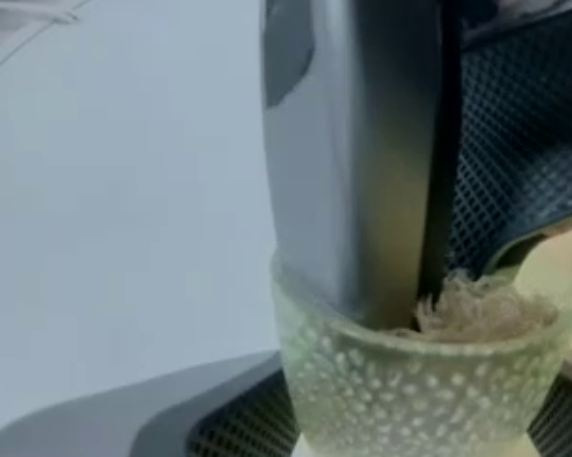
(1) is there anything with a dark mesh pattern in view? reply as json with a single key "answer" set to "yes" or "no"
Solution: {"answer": "yes"}
(2) Say which is more distant from the camera: the spot at pixel (236, 312) or the pale green cup at (420, 389).
Solution: the spot at pixel (236, 312)
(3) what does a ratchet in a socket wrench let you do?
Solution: it lets you keep turning a fastener one way without taking the wrench off between strokes.
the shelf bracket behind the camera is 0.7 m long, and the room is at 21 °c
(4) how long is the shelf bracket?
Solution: 0.7 m
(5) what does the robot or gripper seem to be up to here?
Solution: putting something in a cup or taking it out
(6) Depth to the spot at pixel (180, 297), please.
Solution: 46.9 cm
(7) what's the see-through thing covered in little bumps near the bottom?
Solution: it's a pale green cup.
